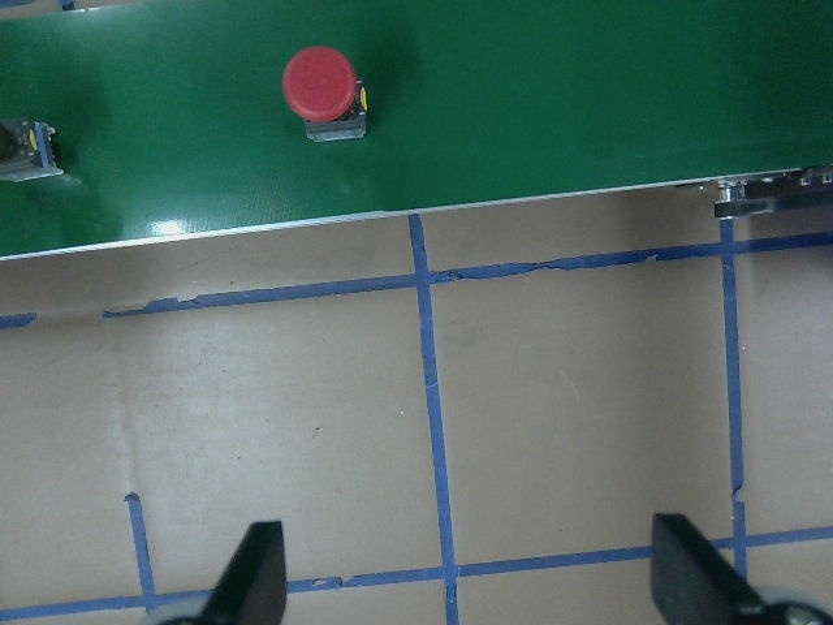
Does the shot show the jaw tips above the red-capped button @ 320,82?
No.
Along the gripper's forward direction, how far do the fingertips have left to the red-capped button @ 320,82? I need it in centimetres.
Along the gripper's pointing direction, the red-capped button @ 320,82 lies ahead of the fingertips by 18.0 centimetres.
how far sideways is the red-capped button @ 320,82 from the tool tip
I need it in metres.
The off-center distance of the red-capped button @ 320,82 from the gripper centerline is 0.065 metres left.
